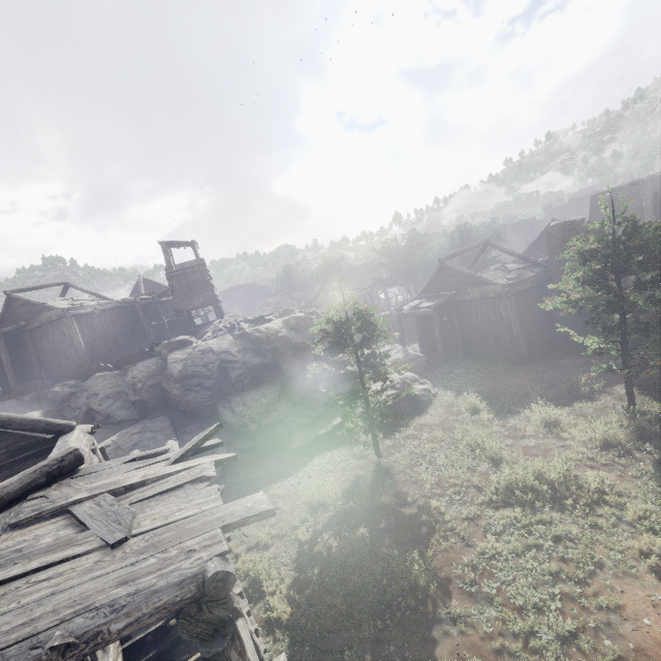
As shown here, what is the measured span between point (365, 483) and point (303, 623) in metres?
5.62

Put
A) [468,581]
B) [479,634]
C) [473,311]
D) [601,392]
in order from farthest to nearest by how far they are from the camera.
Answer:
[473,311] > [601,392] > [468,581] > [479,634]

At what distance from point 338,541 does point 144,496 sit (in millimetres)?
7806

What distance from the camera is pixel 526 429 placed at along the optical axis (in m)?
14.7

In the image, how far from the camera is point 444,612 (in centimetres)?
799

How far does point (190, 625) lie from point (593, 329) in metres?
25.4

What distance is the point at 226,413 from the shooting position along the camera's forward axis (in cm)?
1870

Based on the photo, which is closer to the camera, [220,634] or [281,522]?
[220,634]

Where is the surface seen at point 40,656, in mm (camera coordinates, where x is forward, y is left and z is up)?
(2889, 2532, -2848)

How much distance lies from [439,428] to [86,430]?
14711mm

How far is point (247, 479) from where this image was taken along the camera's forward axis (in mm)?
15828

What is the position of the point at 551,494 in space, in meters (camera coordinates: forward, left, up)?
(10.53, -7.03, -5.22)

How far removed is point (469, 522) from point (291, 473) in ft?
26.3

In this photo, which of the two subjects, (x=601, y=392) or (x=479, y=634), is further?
(x=601, y=392)

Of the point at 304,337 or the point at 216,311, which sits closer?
the point at 304,337

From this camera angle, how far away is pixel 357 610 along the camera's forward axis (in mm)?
8516

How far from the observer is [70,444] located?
9031 mm

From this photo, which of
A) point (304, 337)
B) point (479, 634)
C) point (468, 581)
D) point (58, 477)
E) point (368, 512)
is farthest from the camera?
point (304, 337)

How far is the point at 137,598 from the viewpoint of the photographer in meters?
3.34

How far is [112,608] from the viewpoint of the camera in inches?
128

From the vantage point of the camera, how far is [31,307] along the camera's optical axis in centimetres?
2770

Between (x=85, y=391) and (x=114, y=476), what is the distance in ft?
73.4

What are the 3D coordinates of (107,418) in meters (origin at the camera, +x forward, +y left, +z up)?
(21.73, 14.64, -5.81)
